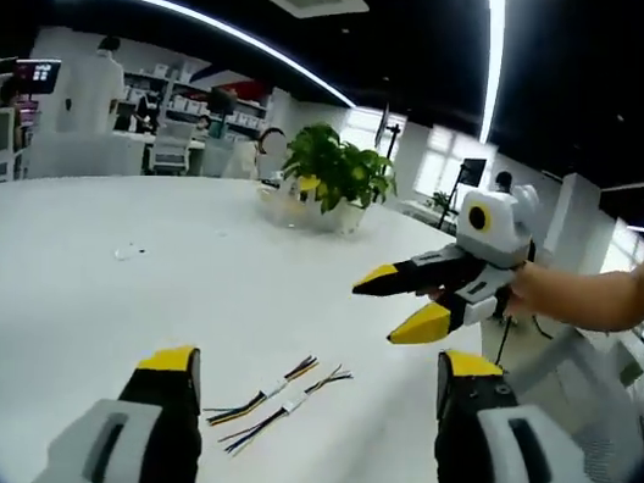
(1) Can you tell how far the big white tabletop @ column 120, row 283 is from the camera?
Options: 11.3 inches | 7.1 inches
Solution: 11.3 inches
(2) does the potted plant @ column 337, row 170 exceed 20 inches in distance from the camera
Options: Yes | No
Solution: Yes
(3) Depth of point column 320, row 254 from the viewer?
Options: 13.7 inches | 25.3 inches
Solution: 25.3 inches
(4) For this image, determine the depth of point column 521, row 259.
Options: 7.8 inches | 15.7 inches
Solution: 7.8 inches
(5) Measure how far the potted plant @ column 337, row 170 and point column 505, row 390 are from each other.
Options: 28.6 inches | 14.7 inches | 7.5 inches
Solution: 28.6 inches
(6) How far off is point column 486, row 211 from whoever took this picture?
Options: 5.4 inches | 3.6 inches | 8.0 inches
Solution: 8.0 inches
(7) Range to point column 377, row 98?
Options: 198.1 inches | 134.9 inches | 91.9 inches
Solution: 198.1 inches
